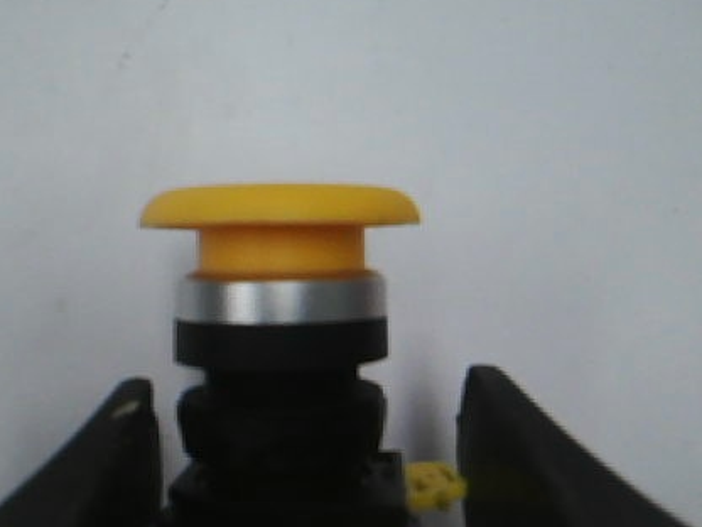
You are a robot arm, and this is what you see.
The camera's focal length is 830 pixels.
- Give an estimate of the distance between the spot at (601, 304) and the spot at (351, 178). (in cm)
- Straight line: 5.4 centimetres.
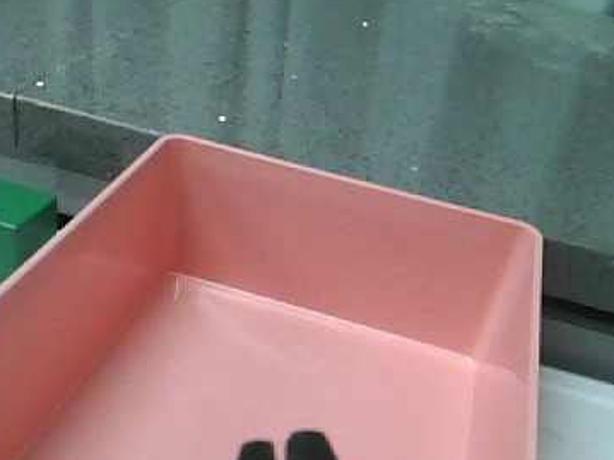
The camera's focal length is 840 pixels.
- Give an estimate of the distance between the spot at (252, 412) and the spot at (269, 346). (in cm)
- Straight line: 6.2 centimetres.
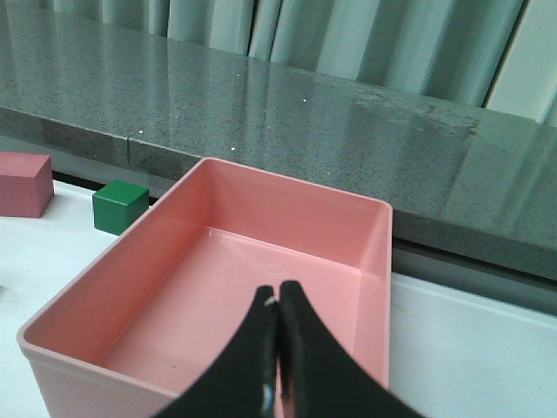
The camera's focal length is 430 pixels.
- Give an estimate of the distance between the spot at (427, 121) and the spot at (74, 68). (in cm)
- Straight line: 67.7 centimetres.
